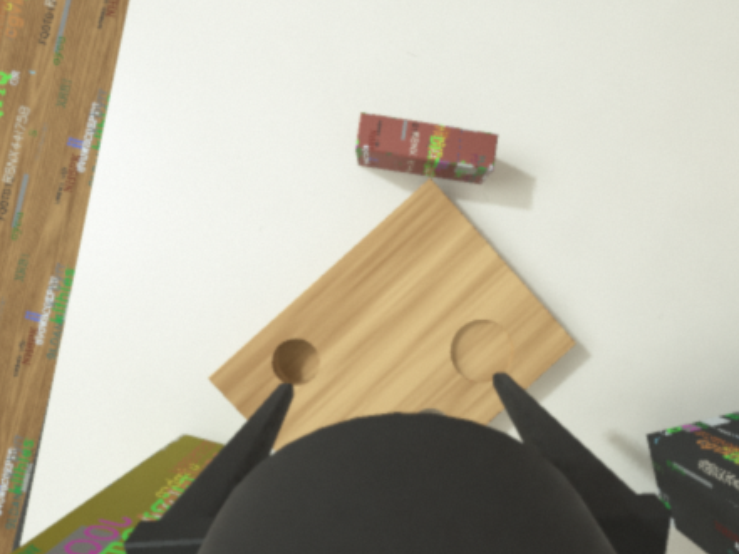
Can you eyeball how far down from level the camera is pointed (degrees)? 87
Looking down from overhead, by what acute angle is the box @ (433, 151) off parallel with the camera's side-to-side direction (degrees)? 8
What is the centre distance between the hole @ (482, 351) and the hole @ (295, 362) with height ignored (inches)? 3
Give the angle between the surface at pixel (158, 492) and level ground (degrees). 90
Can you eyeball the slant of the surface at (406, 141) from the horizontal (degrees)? 0
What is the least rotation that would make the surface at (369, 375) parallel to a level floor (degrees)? 0
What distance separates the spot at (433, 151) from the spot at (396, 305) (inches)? 3
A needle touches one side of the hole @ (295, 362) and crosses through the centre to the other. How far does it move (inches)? 1
